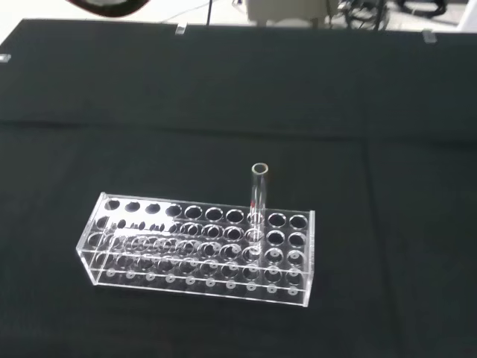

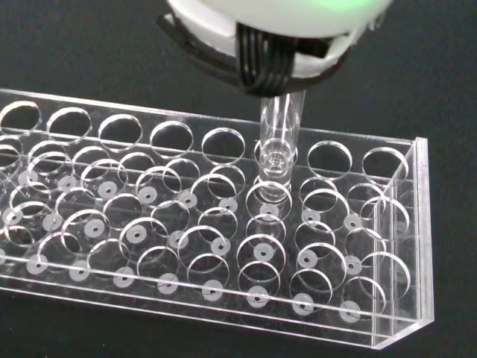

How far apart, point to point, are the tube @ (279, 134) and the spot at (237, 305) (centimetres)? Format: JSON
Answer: {"answer_cm": 10.2}
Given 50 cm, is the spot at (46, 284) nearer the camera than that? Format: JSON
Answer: {"answer": true}
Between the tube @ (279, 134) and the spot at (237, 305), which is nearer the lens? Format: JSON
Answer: {"answer": "tube @ (279, 134)"}
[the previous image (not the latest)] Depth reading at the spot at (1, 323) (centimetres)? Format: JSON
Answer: {"answer_cm": 50.7}
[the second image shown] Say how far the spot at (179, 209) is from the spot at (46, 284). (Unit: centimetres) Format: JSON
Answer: {"answer_cm": 8.1}
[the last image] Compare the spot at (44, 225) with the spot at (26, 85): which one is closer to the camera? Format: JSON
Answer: {"answer": "spot at (44, 225)"}
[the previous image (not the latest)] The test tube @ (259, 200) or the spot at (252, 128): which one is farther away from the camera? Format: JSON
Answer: {"answer": "spot at (252, 128)"}
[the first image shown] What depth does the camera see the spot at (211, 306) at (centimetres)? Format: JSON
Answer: {"answer_cm": 51.7}
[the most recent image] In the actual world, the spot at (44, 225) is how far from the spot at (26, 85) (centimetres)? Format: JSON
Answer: {"answer_cm": 11.2}
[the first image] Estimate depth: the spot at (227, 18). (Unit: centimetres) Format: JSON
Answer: {"answer_cm": 252.2}
